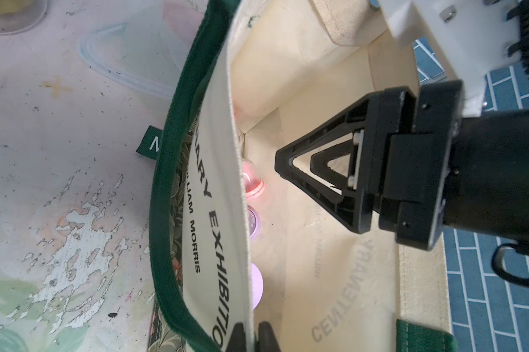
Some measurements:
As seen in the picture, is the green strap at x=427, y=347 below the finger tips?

Yes.

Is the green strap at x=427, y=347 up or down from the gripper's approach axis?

Move the gripper down.

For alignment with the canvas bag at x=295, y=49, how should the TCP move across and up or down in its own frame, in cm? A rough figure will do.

It's 3 centimetres to the right and 10 centimetres up in the gripper's frame.

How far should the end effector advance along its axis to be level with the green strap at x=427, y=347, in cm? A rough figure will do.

About 3 centimetres, forward only.

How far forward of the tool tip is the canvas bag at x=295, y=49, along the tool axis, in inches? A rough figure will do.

About 6 inches along the axis.

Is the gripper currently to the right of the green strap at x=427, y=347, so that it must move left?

No.

